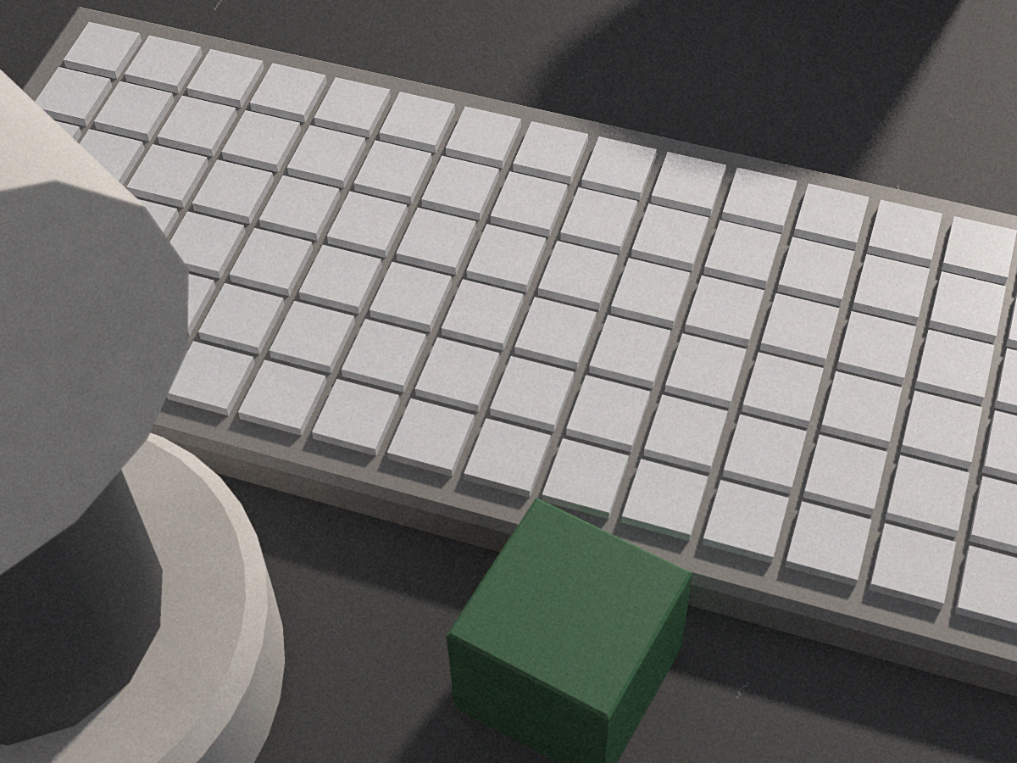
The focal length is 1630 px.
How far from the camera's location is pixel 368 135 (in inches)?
17.38

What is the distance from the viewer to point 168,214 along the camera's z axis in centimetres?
42.4

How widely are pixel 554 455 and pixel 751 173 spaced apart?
0.10m

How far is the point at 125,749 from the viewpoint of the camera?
0.32 metres

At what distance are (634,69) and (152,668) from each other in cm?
23.4

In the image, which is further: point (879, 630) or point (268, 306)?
point (268, 306)

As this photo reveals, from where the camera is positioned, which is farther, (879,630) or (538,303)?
(538,303)

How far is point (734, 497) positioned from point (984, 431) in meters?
0.06

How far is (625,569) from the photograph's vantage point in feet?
1.11

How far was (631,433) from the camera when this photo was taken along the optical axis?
0.38 m

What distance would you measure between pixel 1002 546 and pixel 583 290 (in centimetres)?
11.7

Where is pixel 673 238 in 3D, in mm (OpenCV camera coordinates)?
(42, -36, 416)

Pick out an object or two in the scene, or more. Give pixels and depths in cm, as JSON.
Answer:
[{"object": "keyboard", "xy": [579, 335], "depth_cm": 39.9}]

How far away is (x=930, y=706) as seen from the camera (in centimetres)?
36.0

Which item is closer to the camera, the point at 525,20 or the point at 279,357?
the point at 279,357

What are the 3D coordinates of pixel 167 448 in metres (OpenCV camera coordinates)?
(-0.076, 0.015, 0.362)

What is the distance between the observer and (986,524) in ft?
1.20

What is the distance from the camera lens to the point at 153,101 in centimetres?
44.7
